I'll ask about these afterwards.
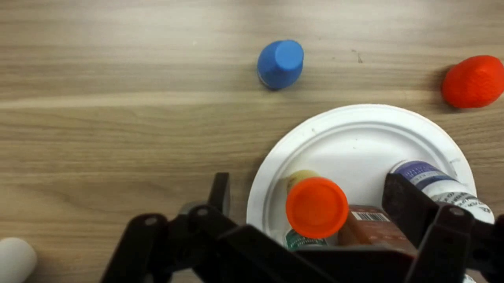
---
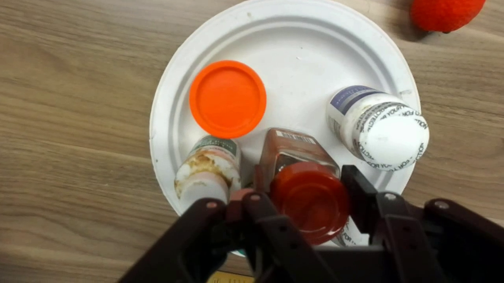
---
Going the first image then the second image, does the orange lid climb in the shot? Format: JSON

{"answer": "yes"}

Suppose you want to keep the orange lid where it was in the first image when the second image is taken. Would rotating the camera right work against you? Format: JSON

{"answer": "yes"}

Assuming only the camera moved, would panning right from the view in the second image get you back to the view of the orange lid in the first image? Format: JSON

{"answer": "no"}

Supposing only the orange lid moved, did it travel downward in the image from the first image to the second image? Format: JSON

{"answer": "no"}

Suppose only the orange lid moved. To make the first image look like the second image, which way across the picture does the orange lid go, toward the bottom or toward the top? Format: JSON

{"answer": "toward the top"}

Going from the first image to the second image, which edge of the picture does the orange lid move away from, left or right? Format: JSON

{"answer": "right"}

